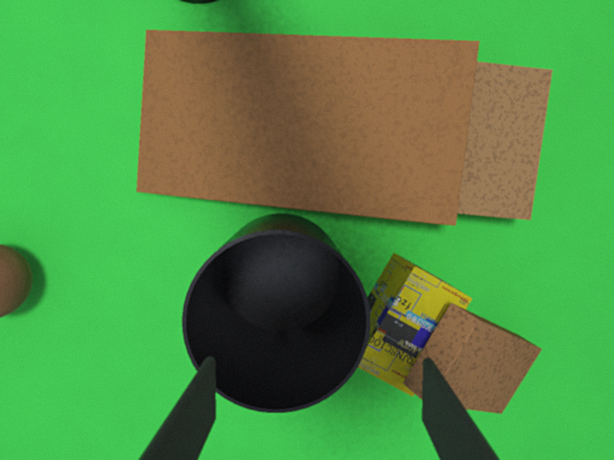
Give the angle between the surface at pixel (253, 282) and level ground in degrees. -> ~0 degrees
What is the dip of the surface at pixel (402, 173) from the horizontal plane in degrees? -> ~13 degrees
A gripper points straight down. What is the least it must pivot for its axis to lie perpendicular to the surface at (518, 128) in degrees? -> ~0 degrees
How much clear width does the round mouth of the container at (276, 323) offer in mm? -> ~93 millimeters
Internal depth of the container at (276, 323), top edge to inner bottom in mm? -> ~129 millimeters
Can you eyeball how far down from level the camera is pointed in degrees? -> ~84 degrees
